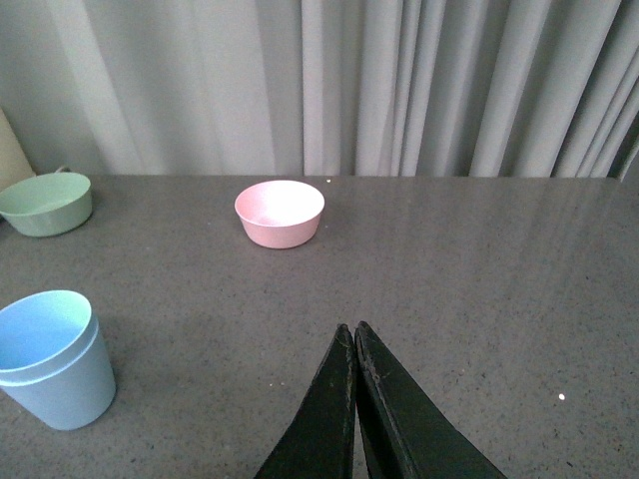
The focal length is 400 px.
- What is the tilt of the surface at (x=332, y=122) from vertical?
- 3 degrees
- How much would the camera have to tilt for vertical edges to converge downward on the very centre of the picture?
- 55 degrees
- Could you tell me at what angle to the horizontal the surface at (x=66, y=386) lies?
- 83 degrees
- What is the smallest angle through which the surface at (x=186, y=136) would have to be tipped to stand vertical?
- 4 degrees
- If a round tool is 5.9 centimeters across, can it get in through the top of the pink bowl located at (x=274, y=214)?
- yes
